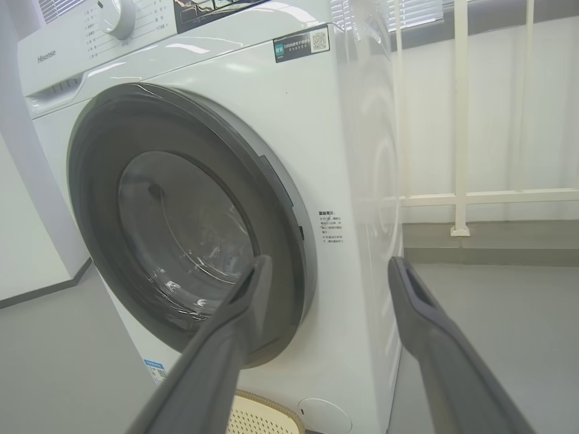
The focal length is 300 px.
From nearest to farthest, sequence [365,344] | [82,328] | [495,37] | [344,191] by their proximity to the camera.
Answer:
1. [344,191]
2. [365,344]
3. [495,37]
4. [82,328]

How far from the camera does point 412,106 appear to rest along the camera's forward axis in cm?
100.0

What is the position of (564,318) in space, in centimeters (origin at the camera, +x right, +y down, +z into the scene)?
(69.4, 25.9, 66.4)

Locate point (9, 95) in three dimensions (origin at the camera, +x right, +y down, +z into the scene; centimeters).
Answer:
(-131.1, -57.1, 144.8)

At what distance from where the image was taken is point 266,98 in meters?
0.366

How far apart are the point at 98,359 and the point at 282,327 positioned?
2.770 feet

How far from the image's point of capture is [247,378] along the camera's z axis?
1.889ft

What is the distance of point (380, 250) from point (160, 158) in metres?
0.383

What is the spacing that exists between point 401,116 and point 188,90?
0.826 metres

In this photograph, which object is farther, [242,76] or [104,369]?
[104,369]

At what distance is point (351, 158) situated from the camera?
35.9 centimetres

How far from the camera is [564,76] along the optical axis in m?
0.788

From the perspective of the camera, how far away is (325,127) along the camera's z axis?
344 millimetres

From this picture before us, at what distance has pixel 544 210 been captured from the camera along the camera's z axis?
0.953 meters

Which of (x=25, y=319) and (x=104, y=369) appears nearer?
(x=104, y=369)

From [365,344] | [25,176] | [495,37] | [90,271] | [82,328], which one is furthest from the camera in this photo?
[90,271]

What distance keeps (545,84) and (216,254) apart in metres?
1.078

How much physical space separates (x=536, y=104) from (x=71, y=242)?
2.096 meters

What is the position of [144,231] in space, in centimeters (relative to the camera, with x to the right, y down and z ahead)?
(-27.2, 2.6, 58.2)

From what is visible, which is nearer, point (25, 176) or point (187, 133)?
point (187, 133)

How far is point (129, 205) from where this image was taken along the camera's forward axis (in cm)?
55.0

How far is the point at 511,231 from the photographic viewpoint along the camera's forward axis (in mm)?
970

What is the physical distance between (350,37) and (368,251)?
0.282m
